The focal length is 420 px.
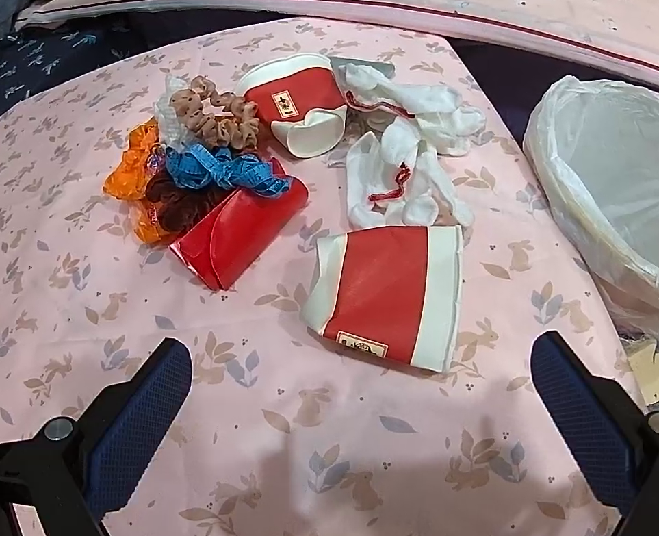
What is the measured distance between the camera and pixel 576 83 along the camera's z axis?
1.045 feet

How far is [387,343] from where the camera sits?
219mm

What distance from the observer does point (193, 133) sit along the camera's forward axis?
0.274m

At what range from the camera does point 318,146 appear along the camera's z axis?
32.1 centimetres

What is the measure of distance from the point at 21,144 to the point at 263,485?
497mm

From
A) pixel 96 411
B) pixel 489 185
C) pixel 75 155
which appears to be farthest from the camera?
pixel 75 155

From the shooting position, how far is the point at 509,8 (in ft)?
1.252

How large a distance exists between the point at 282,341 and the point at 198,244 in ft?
0.258

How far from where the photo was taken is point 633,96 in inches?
12.61

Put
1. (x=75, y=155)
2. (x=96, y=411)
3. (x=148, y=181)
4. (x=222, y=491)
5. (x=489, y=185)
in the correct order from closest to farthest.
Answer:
(x=96, y=411)
(x=222, y=491)
(x=148, y=181)
(x=489, y=185)
(x=75, y=155)

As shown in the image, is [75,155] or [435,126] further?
[75,155]

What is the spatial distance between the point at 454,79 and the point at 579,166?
0.569 ft

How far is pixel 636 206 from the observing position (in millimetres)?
405

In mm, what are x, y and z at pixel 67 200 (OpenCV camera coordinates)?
(-251, -56, 342)

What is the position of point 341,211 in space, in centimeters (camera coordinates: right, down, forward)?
(0.9, -4.0, 29.8)

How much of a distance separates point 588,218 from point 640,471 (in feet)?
0.766

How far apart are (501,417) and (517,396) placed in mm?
16

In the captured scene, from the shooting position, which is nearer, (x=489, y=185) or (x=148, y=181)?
(x=148, y=181)

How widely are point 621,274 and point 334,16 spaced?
0.430 meters

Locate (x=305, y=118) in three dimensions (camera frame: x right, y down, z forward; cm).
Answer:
(-1.9, -11.2, 30.4)

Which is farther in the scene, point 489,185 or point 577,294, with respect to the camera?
point 489,185

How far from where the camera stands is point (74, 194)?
1.128 ft

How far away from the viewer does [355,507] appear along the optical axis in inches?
7.78
